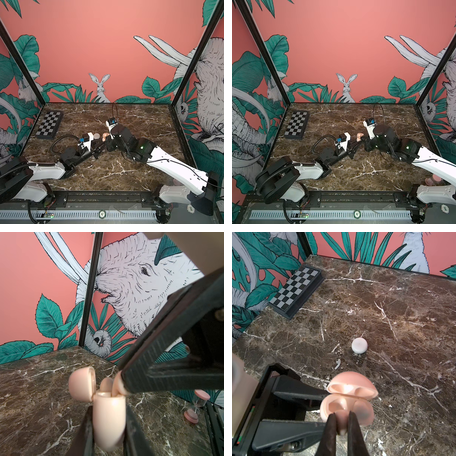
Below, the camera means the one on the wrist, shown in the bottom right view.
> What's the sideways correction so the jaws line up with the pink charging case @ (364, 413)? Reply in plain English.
Maybe 2.2 cm to the right.
